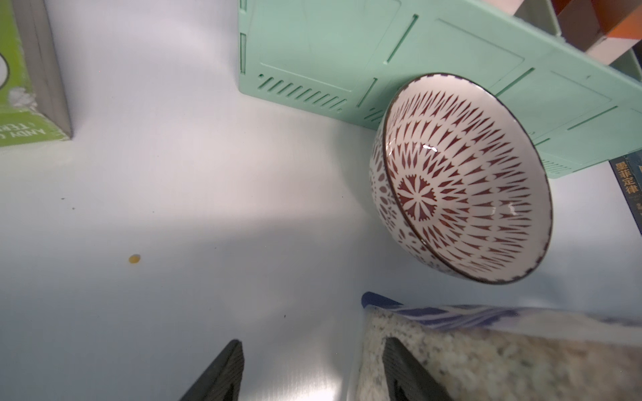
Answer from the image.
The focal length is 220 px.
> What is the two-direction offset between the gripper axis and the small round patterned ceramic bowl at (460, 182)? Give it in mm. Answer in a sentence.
The sideways and vertical offset from the gripper's axis to the small round patterned ceramic bowl at (460, 182) is 107 mm right and 33 mm up.
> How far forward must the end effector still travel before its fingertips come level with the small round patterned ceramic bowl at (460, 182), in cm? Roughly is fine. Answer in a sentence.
Ignoring sideways offset, the small round patterned ceramic bowl at (460, 182) is ahead of the fingertips along the approach axis by 9 cm.
